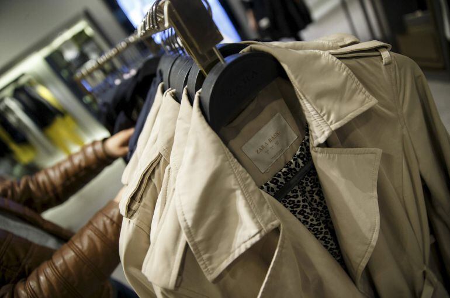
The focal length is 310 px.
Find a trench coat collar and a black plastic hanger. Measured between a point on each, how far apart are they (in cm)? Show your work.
Trench coat collar: pixel (242, 202), depth ≈ 43.2 cm
Black plastic hanger: pixel (236, 85), depth ≈ 43.3 cm
Offset across the image ≈ 16.5 cm
Depth offset = 43.3 - 43.2 = 0.1 cm
Straight-line distance = sqrt(offset across the image^2 + depth offset^2) = sqrt(16.5^2 + 0.1^2) = 16.5 cm
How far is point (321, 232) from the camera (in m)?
0.562
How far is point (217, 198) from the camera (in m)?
0.439
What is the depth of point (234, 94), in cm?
43.6
